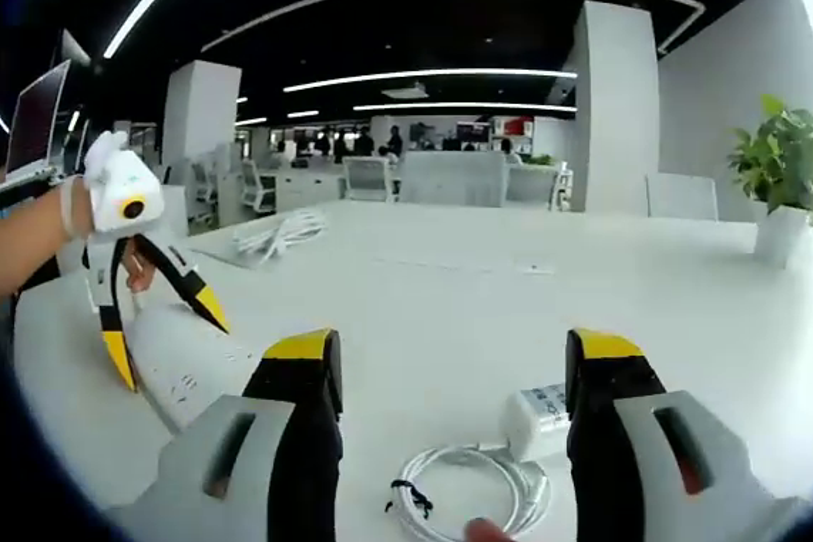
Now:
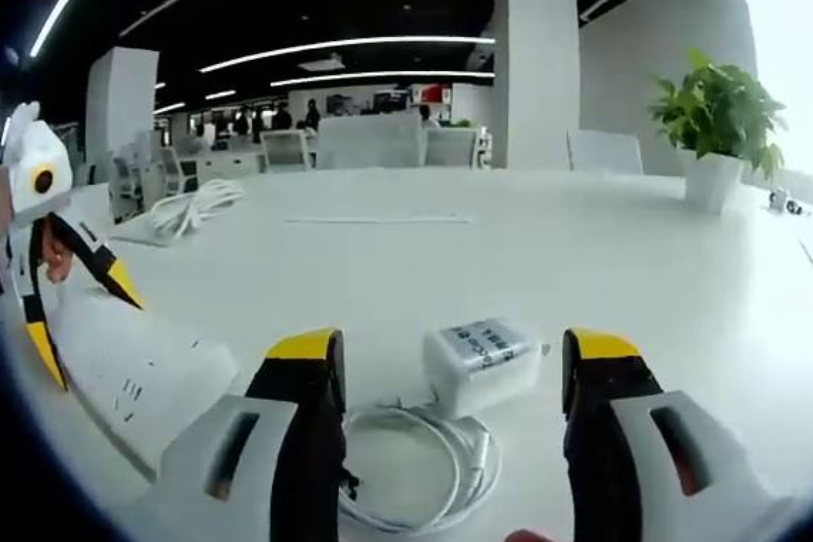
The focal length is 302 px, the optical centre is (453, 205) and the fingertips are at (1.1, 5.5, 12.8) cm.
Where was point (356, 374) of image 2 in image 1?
[438, 419]
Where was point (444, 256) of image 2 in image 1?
[524, 310]
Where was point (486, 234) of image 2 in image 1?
[563, 289]
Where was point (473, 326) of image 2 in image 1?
[550, 388]
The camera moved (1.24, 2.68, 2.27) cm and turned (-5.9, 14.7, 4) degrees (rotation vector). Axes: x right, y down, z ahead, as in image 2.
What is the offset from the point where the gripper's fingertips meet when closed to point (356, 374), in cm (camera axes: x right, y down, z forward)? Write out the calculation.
In image 1: (438, 419)
Lens distortion: too large to triangulate
Depth ≈ 14.3 cm
Right of the camera ≈ -5.4 cm
Down from the camera ≈ 9.5 cm
Offset = (right, down, depth) − fingertips = (-5.4, 9.5, 14.3) − (1.1, 5.5, 12.8) = (-6.5, 4.0, 1.5) cm
Between the fingers? no
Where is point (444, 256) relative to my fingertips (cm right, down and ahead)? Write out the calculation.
In image 1: (524, 310)
Lens distortion: too large to triangulate
Depth ≈ 30.6 cm
Right of the camera = (x − centre x) × depth / focal length = (444 − 453) × 30.6 / 302 = -0.9 cm
Down from the camera = (y − centre y) × depth / focal length = (256 − 205) × 30.6 / 302 = 5.2 cm
Offset = (right, down, depth) − fingertips = (-0.9, 5.2, 30.6) − (1.1, 5.5, 12.8) = (-2.0, -0.3, 17.8) cm
Between the fingers? no
